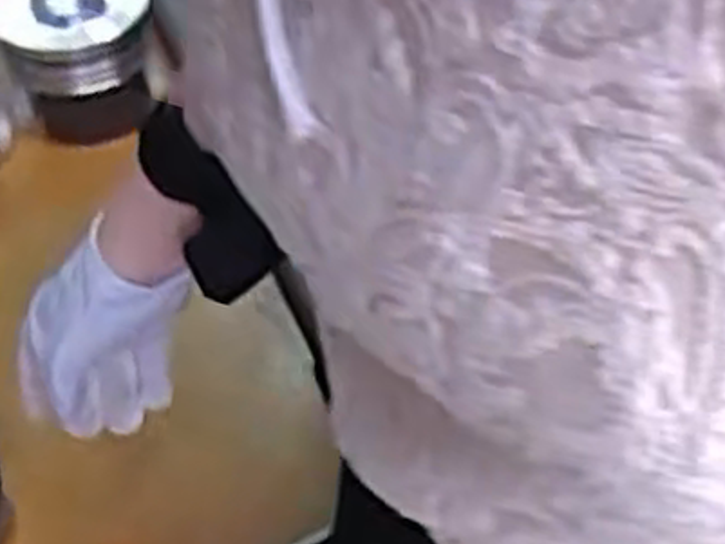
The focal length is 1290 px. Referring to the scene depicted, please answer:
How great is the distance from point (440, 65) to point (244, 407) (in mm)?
645

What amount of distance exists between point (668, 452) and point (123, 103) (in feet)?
3.013

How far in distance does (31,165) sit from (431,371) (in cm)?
82.8

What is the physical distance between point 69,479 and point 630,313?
0.664 meters

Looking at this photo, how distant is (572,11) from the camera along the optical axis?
21.9 cm

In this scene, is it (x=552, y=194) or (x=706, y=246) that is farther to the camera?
(x=552, y=194)

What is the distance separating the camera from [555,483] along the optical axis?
26.8 centimetres

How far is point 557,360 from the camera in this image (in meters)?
0.243

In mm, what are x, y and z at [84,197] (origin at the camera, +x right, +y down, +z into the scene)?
(-227, -61, 1097)

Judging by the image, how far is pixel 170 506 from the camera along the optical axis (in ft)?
2.699

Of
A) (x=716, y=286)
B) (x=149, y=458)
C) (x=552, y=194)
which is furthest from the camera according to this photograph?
(x=149, y=458)

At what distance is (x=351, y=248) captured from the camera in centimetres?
28.9

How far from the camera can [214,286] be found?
623 mm

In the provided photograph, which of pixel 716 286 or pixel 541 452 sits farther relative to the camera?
pixel 541 452

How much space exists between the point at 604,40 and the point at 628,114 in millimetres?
13

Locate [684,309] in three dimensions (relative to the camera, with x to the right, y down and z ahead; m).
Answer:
(0.056, 0.007, 0.219)

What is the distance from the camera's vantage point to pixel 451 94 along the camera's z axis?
243 mm

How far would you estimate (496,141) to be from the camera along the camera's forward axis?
0.782 feet

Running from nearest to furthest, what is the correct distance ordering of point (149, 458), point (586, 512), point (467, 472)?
point (586, 512) < point (467, 472) < point (149, 458)

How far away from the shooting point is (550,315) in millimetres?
241

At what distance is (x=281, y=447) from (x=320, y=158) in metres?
0.615

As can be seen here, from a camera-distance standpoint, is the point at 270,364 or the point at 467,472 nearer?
the point at 467,472

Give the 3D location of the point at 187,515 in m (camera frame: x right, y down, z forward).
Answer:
(-0.108, 0.152, 0.821)
